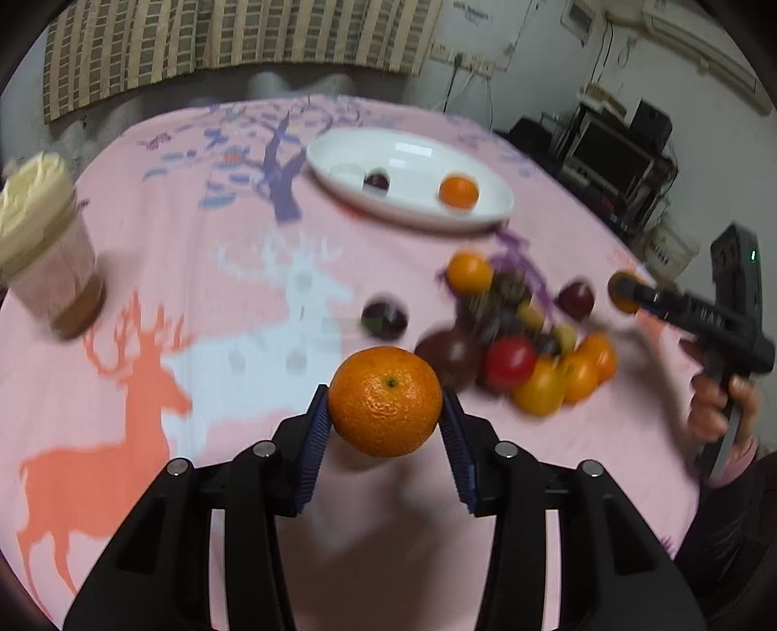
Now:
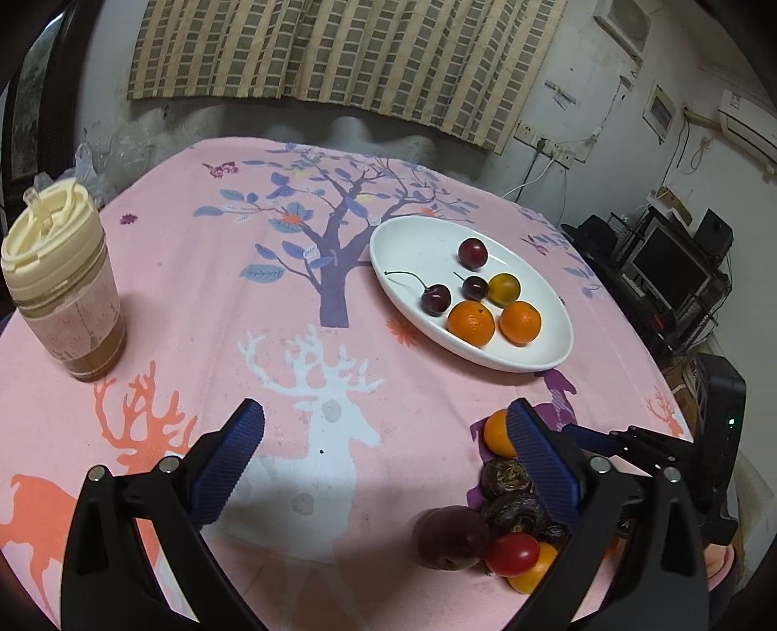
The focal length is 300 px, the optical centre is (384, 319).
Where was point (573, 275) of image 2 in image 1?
[508, 163]
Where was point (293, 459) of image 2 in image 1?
[277, 326]
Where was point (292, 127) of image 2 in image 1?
[210, 96]
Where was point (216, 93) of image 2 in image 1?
[131, 86]
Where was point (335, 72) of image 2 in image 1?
[242, 34]
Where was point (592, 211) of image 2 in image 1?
[521, 114]
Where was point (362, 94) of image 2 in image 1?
[272, 49]
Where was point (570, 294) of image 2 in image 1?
[506, 173]
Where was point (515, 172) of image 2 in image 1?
[436, 90]
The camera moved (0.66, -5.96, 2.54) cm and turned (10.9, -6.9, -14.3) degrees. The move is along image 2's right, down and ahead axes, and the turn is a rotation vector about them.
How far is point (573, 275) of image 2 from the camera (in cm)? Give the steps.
Same point in image 1: (508, 163)
Lens distortion: too large to triangulate
Depth ≈ 49.4 cm
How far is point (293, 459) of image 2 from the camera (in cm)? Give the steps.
Same point in image 1: (277, 326)
Lens distortion: too large to triangulate
Depth ≈ 16.0 cm
